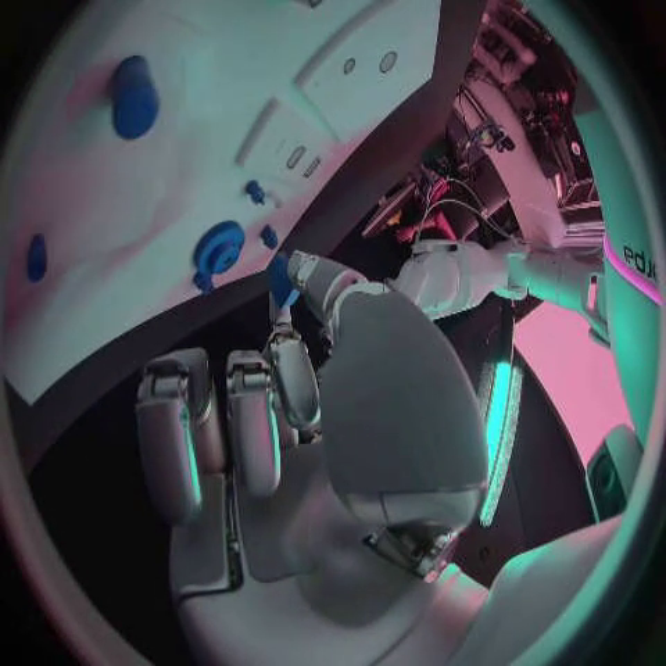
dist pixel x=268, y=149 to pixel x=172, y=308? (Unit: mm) ~200 mm
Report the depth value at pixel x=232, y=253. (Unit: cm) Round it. ~19 cm
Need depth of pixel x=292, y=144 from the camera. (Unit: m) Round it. ~0.14 m
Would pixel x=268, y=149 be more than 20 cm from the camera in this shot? nope
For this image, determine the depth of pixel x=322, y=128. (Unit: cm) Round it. ~14 cm
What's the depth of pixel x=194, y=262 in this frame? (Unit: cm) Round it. ~17 cm
